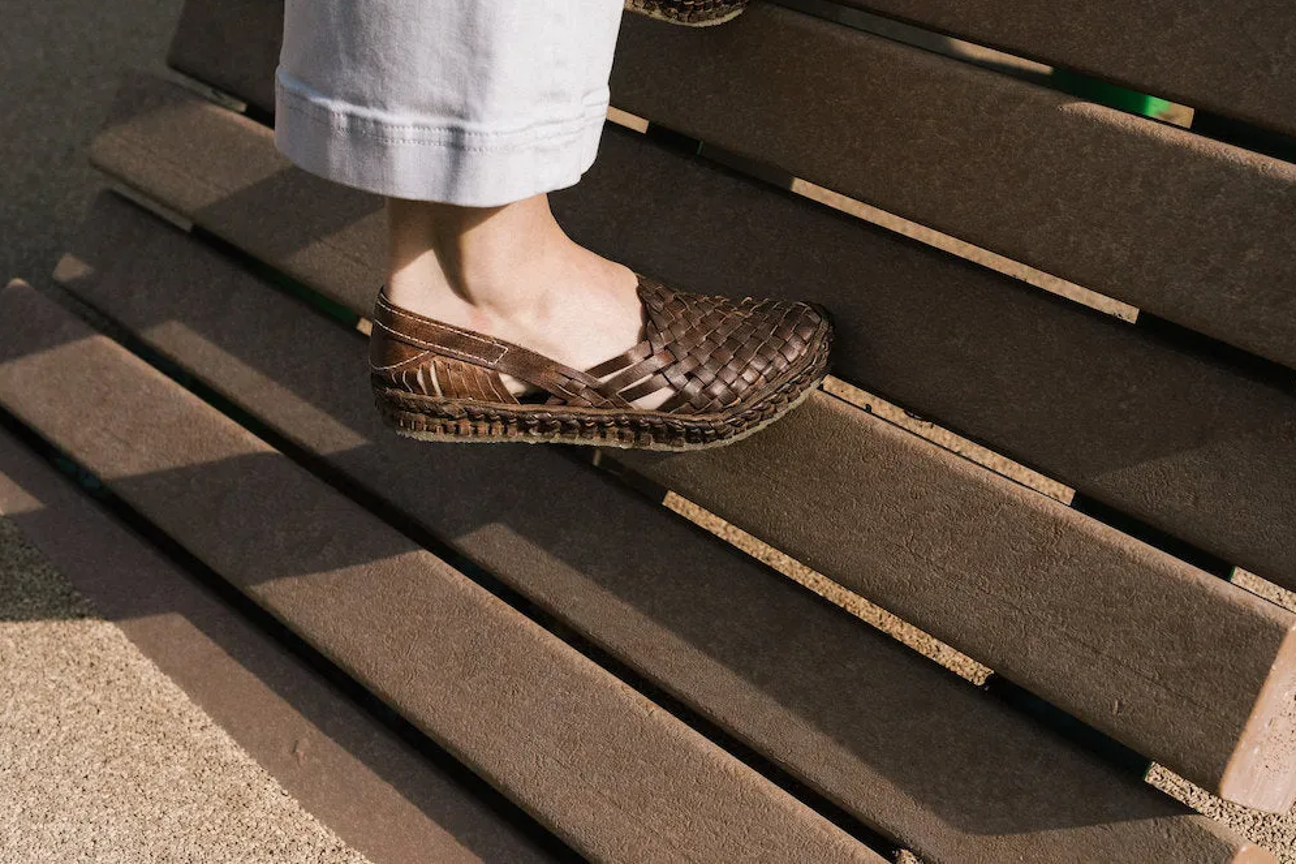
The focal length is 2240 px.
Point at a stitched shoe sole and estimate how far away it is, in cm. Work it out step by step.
Location: (595, 418)
Edge pixels: (390, 426), (814, 388)
Apparent size = sqrt((814 - 390)^2 + (426 - 388)^2) = 426 px
Physical size: about 23.7 cm
Distance = focal length * physical size / apparent size = 2240 * 23.7 / 426 = 124.6 cm
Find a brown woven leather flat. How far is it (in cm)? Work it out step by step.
Location: (597, 400)
Edge pixels: (371, 387), (826, 364)
Apparent size = sqrt((826 - 371)^2 + (387 - 364)^2) = 456 px
Physical size: about 25.6 cm
Distance = focal length * physical size / apparent size = 2240 * 25.6 / 456 = 125.8 cm
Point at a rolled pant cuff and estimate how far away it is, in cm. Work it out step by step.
Location: (435, 147)
Edge pixels: (276, 137), (590, 160)
Apparent size = sqrt((590 - 276)^2 + (160 - 137)^2) = 315 px
Physical size: about 15.5 cm
Distance = focal length * physical size / apparent size = 2240 * 15.5 / 315 = 110.2 cm
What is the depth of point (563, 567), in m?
1.427
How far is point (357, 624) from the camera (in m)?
1.489
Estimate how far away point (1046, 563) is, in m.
1.242
